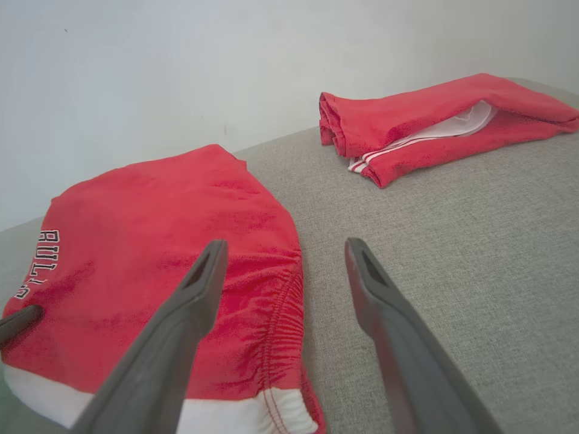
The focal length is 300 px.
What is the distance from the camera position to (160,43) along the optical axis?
53.7cm

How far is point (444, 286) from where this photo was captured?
0.167 m

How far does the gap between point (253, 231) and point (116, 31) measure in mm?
538

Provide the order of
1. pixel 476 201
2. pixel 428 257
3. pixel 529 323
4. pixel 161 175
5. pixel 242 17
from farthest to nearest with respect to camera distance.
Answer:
pixel 242 17, pixel 161 175, pixel 476 201, pixel 428 257, pixel 529 323

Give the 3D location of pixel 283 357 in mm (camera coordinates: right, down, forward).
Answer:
(-3, 69, 141)

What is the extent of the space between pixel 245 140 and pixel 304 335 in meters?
0.519

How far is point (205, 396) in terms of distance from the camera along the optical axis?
143 millimetres

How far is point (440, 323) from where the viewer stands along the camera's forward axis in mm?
152

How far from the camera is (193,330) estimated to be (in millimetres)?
80

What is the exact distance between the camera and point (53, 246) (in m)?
0.239

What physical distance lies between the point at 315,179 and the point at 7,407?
0.292 m

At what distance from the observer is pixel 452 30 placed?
0.542 meters

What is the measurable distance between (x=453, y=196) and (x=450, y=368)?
19.2 cm

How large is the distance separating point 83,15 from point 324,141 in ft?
1.590

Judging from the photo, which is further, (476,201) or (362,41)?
(362,41)

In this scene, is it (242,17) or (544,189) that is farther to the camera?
(242,17)

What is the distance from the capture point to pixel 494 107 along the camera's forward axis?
0.255 metres

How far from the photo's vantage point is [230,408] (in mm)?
135

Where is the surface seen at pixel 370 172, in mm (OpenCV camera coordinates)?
(70, -38, 259)

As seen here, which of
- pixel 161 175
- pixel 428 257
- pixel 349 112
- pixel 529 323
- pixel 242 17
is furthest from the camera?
pixel 242 17

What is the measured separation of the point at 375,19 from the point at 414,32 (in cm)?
7.7

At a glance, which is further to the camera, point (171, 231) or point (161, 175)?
point (161, 175)

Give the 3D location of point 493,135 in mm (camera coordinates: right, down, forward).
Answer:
(175, -70, 253)
